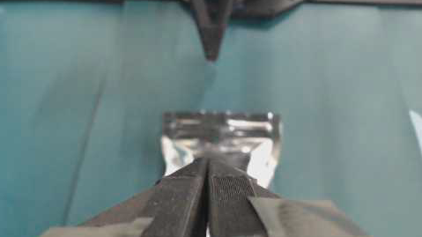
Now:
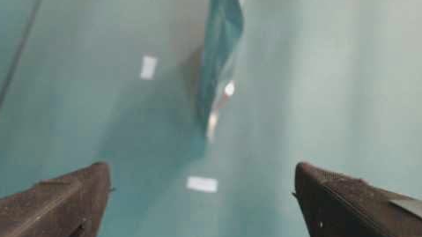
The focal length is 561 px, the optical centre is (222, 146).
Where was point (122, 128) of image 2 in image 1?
out of view
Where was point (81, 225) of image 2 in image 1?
on the gripper
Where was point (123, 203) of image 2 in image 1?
out of view
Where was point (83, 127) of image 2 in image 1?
out of view
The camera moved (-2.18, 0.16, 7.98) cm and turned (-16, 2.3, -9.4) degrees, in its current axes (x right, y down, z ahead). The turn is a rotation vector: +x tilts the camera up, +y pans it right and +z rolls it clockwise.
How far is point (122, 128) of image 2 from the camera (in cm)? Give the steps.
In image 1: out of view, so can't triangulate
Depth by eye ~ 32.7 cm
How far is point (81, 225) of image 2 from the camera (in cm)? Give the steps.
In image 1: it moves with the camera, so can't triangulate
Depth by eye ~ 13.2 cm
